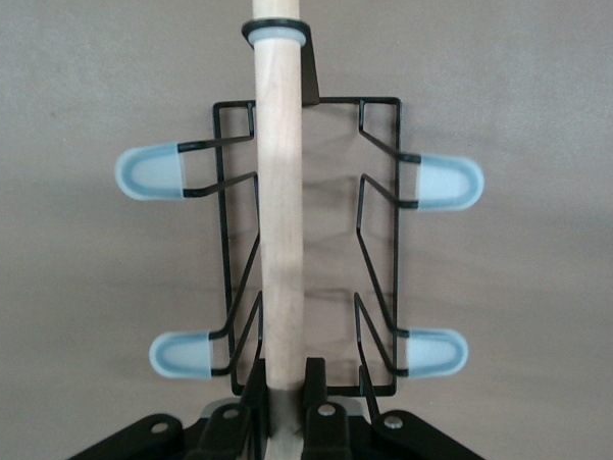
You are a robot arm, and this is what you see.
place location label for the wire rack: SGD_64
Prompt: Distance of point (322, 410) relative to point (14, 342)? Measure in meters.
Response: 0.333

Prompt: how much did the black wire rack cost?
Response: i can't tell the price of the rack from a photo.

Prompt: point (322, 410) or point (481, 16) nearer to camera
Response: point (322, 410)

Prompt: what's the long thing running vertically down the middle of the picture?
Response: it's a pale wooden rod.

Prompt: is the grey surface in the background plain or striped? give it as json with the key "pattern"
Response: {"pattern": "plain"}

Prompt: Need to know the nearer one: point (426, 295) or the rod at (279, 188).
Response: rod at (279, 188)

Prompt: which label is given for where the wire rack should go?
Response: SGD_64

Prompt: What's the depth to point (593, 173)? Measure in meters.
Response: 0.280

